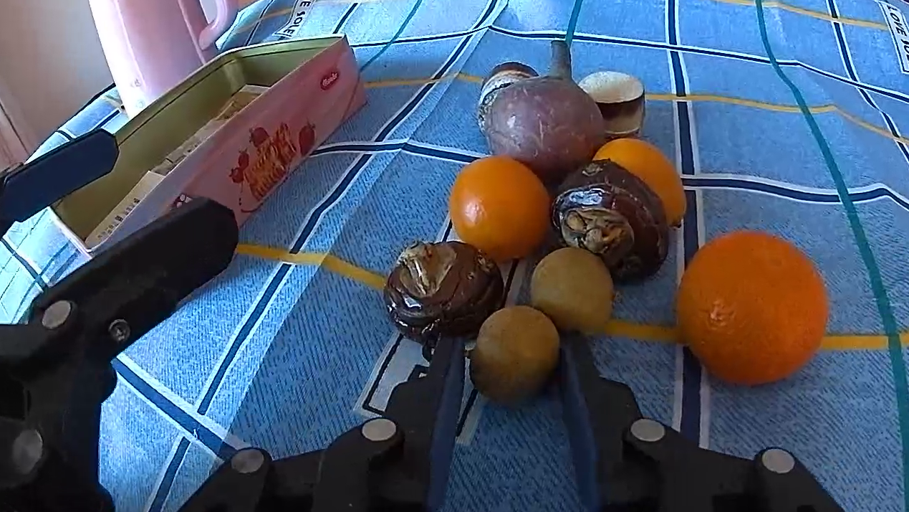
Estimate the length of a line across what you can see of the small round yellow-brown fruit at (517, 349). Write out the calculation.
Physical size ≈ 2.7 cm
Edge pixels: (500, 402), (531, 307)
Apparent size = sqrt((531 - 500)^2 + (402 - 307)^2) = 100 px
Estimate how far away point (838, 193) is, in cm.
15.8
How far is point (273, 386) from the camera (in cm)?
12.1
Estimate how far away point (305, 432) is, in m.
0.112
